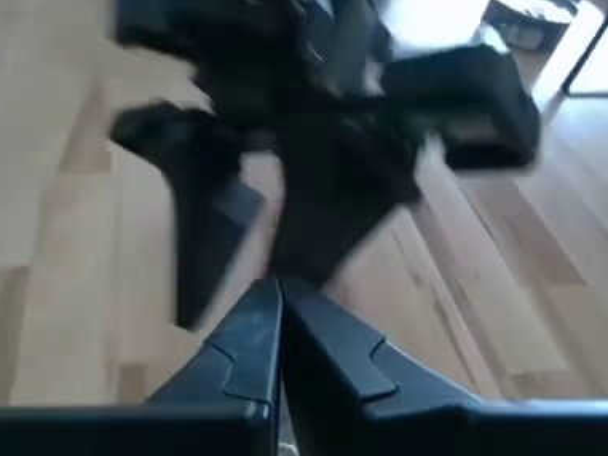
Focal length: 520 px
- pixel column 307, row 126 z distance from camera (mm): 172
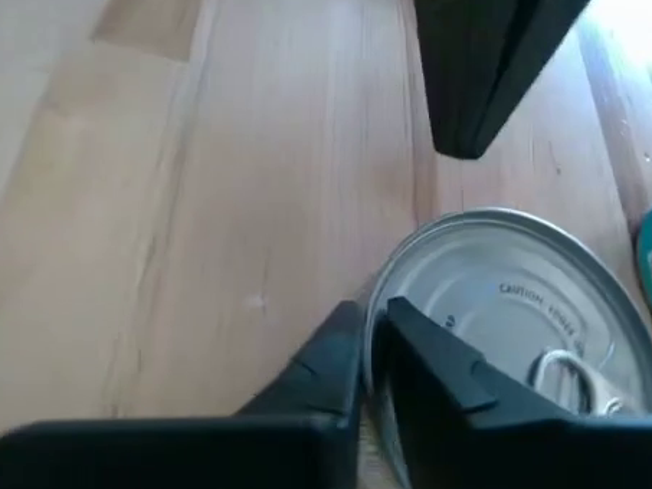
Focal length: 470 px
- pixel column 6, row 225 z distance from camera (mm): 98
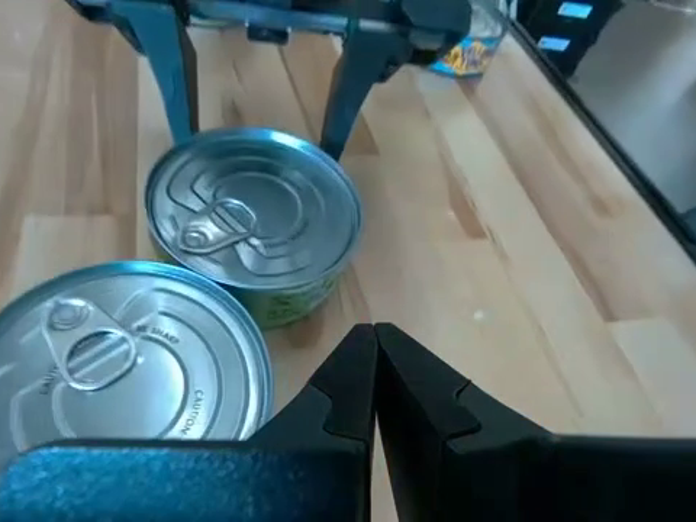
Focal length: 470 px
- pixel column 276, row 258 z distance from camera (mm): 152
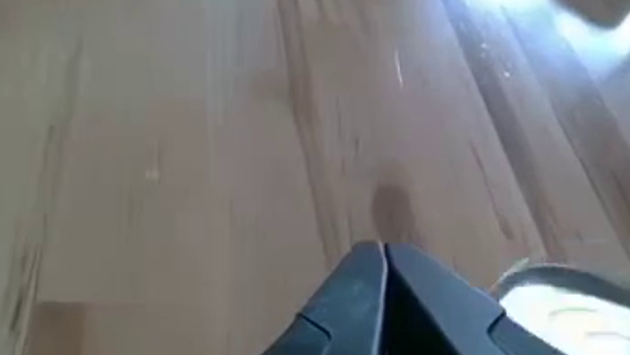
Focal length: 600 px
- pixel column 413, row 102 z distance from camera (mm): 259
